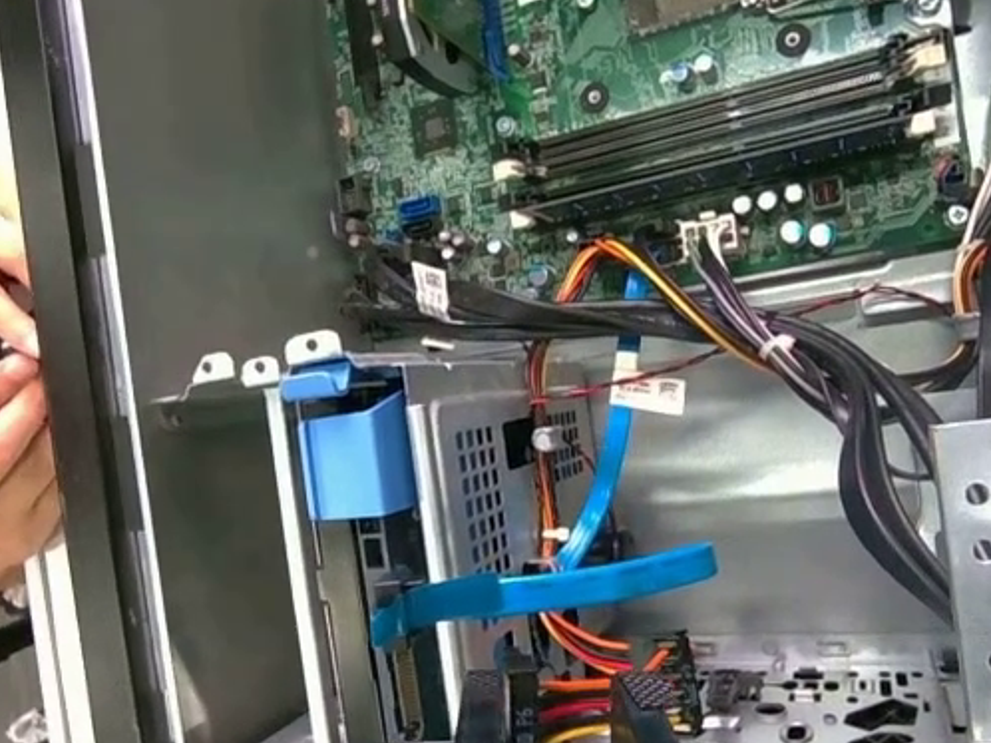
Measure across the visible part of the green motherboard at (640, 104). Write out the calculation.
Actual span: about 24.8 cm
Opposite edges: (341, 104), (954, 104)
Span in pixels = 954 - 341 = 613 px
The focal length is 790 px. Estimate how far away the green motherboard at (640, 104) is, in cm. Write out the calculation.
Depth = focal length * actual span / span in pixels = 790 * 24.8 / 613 = 32.0 cm
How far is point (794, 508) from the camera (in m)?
0.309
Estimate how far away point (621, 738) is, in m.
0.140
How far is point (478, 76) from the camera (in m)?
0.319
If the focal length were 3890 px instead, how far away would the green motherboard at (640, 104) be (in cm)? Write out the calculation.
Depth = focal length * actual span / span in pixels = 3890 * 24.8 / 613 = 157.4 cm
